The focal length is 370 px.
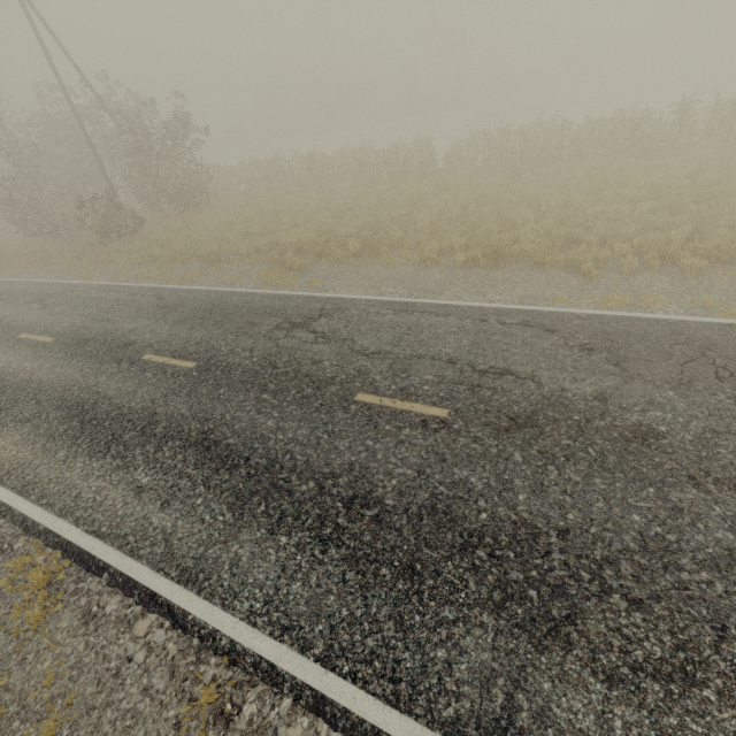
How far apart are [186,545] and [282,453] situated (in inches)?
67.8

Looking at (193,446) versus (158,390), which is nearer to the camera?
(193,446)

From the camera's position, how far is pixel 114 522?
17.8 feet

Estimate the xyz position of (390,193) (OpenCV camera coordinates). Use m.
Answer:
(1.05, -8.13, 17.17)

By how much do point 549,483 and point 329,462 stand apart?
298 centimetres

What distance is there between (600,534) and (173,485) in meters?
5.85

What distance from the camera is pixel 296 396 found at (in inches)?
268

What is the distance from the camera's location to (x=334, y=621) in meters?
3.93

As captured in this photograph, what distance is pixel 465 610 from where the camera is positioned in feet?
12.4

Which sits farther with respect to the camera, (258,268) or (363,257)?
(258,268)

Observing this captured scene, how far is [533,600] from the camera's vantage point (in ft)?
12.2

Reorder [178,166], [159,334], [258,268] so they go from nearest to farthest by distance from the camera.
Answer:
1. [159,334]
2. [258,268]
3. [178,166]

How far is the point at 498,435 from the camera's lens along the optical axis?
17.5 feet

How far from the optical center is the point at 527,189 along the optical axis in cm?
1438

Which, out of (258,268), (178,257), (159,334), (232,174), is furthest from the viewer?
(232,174)

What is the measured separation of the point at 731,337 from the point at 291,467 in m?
7.56

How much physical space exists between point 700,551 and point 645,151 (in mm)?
17574

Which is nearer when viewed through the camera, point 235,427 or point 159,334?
point 235,427

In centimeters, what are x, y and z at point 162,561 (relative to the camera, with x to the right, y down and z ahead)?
(-269, 254, 482)

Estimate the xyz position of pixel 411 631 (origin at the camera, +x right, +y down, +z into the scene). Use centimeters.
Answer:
(44, 268, 373)
